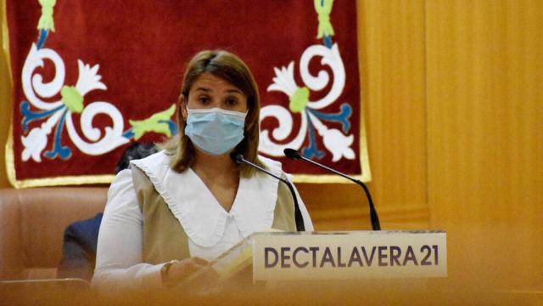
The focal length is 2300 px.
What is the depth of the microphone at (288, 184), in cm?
510.7
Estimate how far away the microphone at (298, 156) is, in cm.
498.5
